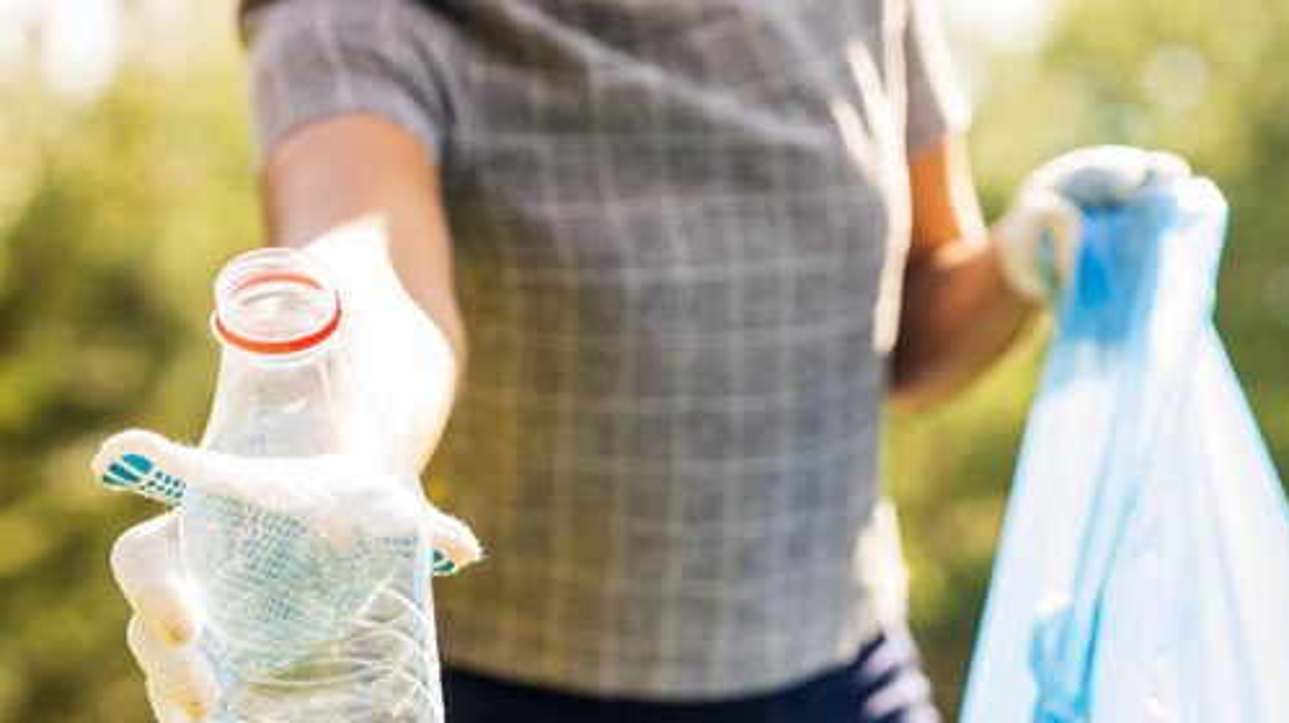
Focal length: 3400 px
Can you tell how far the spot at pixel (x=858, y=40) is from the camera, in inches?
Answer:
It's 56.4 in away.
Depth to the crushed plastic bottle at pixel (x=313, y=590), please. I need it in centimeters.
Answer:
Its depth is about 102.2 cm.
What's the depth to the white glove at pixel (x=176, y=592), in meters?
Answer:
The camera is 0.991 m from the white glove at pixel (x=176, y=592).
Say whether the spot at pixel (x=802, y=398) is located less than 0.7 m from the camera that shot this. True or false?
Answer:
false
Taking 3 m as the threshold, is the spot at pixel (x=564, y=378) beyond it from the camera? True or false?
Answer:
false
